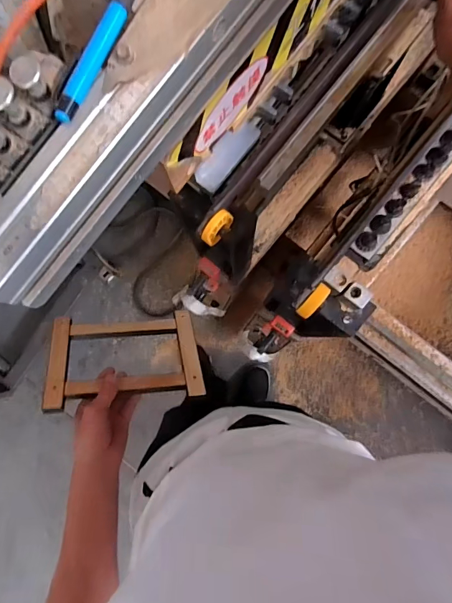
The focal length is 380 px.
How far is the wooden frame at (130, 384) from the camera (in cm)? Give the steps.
Endpoints: (47, 367), (198, 350)
True size ≈ 25.4 cm
Size in the image = √((198 − 47)² + (367 − 350)²) = 152 px
Distance = focal length × true size ÷ size in the image = 380 × 25.4 ÷ 152 = 63.5 cm
